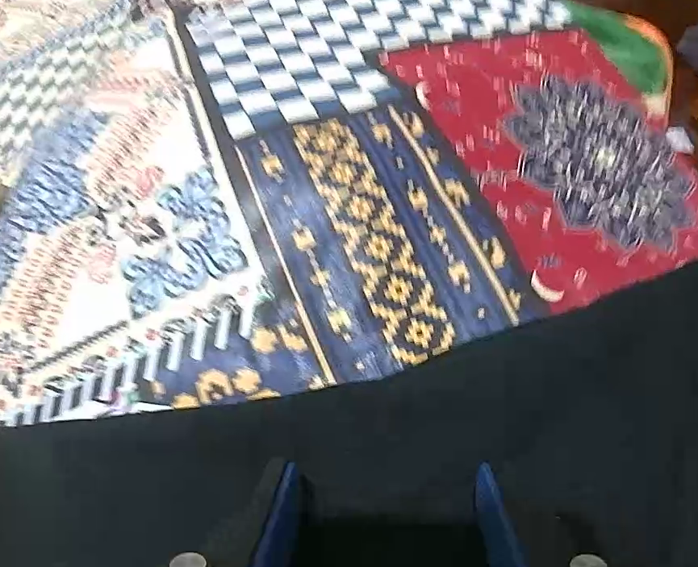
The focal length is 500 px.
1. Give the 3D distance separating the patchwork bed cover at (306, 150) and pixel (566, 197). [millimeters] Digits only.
120
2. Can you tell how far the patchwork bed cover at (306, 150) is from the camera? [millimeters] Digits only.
207
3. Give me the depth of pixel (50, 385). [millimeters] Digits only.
167
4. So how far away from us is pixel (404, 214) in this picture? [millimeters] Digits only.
196
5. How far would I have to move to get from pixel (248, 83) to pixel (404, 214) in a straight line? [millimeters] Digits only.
108
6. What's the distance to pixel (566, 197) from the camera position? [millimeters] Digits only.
215
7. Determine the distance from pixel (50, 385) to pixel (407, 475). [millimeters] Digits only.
141
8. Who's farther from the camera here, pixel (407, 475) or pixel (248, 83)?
pixel (248, 83)
